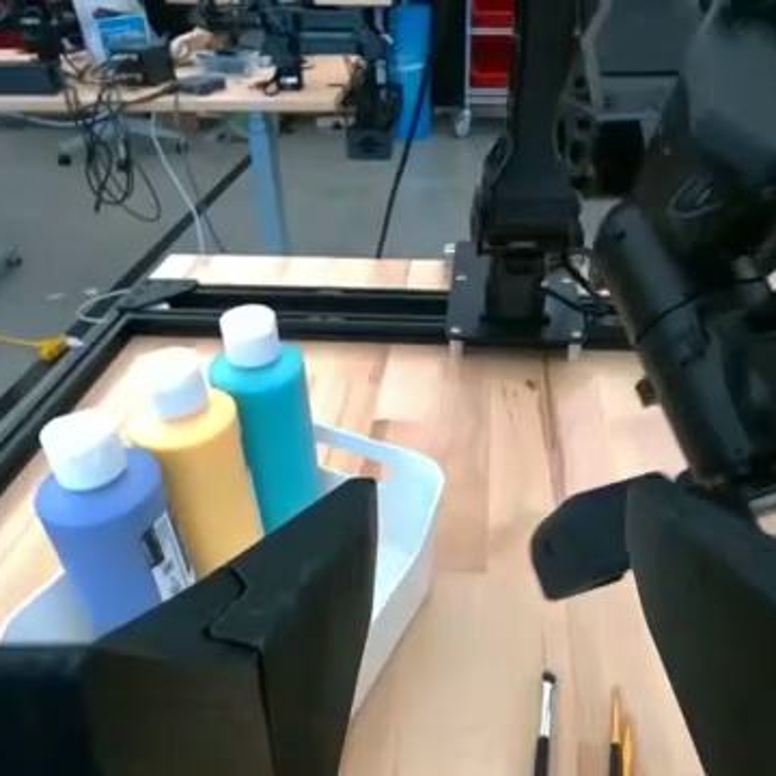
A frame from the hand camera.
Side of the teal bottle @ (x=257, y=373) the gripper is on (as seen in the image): right
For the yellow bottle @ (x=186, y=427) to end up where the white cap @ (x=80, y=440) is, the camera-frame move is 2.8 centimeters to the left, 0.3 centimeters down and 3.5 centimeters back.
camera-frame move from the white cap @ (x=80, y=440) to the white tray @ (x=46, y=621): 3.9 centimeters to the left, 8.5 centimeters down and 4.3 centimeters forward
